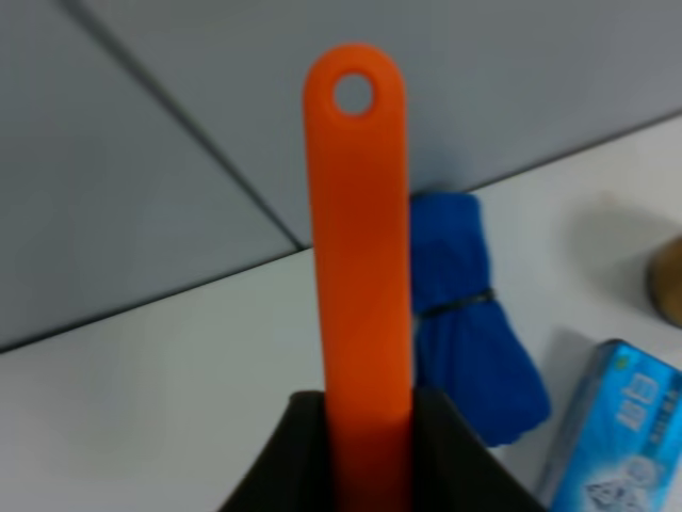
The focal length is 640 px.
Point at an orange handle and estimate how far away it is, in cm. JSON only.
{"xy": [356, 152], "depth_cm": 8.6}
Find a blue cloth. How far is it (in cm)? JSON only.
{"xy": [472, 356], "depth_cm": 36.3}
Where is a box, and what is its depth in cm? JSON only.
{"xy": [612, 463], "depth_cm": 35.5}
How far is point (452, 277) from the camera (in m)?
0.378
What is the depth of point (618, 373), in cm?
36.6
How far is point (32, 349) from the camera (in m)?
0.444
